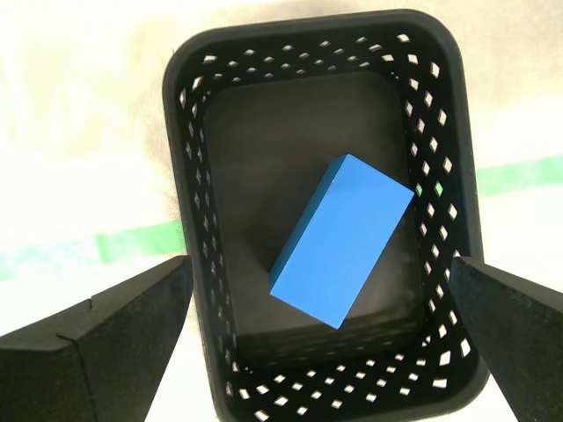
| distance the spot at pixel (471,307) to the spot at pixel (288,89) (cm) | 16.0 |
| which nearer the spot at pixel (288,89) vs the spot at pixel (471,307) | spot at pixel (471,307) |
| nearer item, the spot at pixel (252,320) vs the spot at pixel (213,40) | spot at pixel (213,40) |
| sensor-to-spot at pixel (308,82) distance (cm) | 20.8 |
| depth at the spot at pixel (535,368) (cm) | 7.4 |
| the spot at pixel (143,235)–the spot at pixel (308,82) distance (cm) | 13.6 |
| estimated depth of the spot at pixel (143,235) (cm) | 20.7 |
